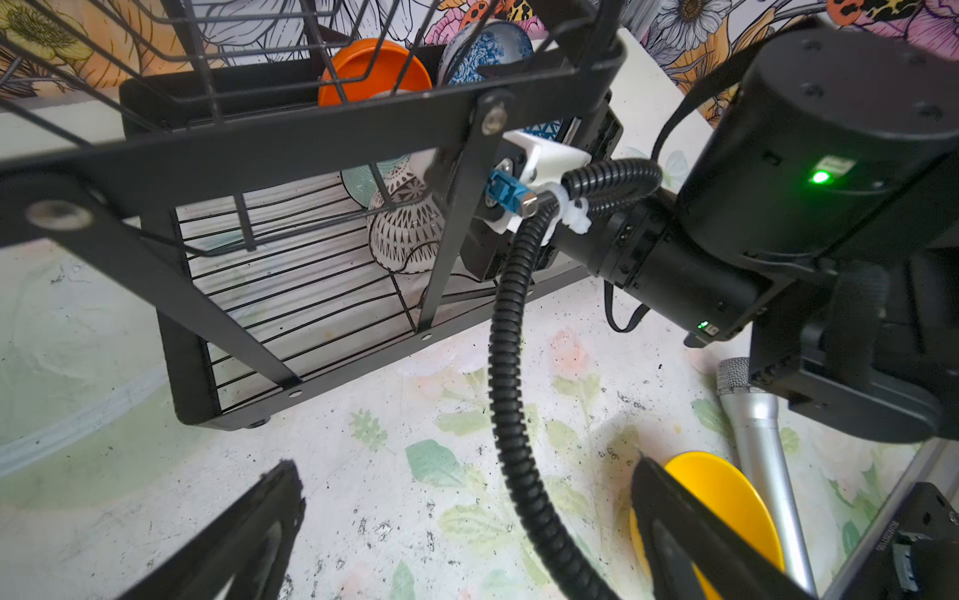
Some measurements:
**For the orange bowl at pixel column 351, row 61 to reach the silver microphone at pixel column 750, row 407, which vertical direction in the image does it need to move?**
down

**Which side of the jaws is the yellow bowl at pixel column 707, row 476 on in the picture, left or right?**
right

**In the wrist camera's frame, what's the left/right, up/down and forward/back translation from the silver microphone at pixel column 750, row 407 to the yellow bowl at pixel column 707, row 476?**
2.9 in to the left, then 1.5 in down, then 1.7 in back

